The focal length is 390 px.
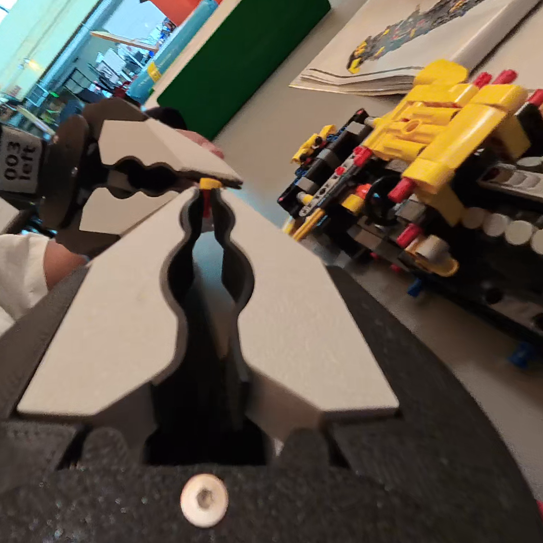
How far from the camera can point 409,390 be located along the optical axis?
7.4 cm

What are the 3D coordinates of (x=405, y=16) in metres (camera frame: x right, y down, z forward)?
(0.117, -0.233, 0.352)

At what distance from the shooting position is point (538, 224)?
0.14 meters

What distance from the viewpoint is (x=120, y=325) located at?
0.08 meters

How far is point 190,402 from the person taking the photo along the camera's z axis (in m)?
0.22

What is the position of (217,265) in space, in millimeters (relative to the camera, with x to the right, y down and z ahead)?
(-51, -7, 334)

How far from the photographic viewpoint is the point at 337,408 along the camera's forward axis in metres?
0.07

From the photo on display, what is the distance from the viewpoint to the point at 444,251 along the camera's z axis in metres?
0.14

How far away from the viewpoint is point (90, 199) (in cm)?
19.9

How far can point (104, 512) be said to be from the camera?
0.161 feet

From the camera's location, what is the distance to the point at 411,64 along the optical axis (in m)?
0.27

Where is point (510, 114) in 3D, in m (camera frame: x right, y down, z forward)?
(0.073, -0.051, 0.131)
